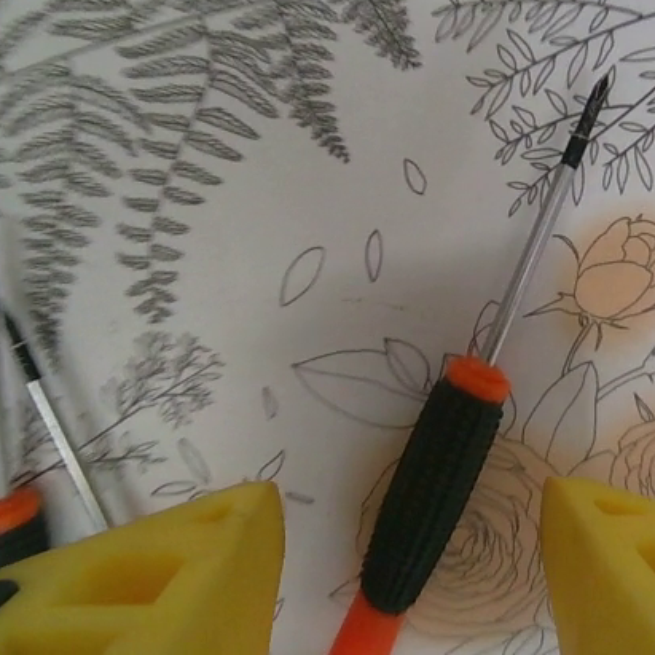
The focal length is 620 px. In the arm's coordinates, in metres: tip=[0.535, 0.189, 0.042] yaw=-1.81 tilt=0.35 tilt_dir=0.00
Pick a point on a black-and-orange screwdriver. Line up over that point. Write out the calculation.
Black-and-orange screwdriver: at (440, 462)
Spot straight below the gripper: (417, 477)
Error right in the picture ≈ 0.005 m
Error up in the picture ≈ 0.002 m
Picture right, in the arm's axes = (cos(yaw), sin(yaw)) = (cos(-1.81), sin(-1.81)) = (-0.237, -0.972)
Picture up, in the arm's axes = (-sin(yaw), cos(yaw)) = (0.972, -0.237)
Move = error right × picture right + error up × picture up = 0.005 × (-0.237, -0.972) + 0.002 × (0.972, -0.237) = (0.001, -0.005) m
Goal = tip + move = (0.535, 0.189) + (0.001, -0.005) = (0.536, 0.184) m
Length of the move = √(0.001² + (-0.005)²) = 0.005 m
Lined up before the move (within 0.02 m)? 0.005 < 0.02, so yes
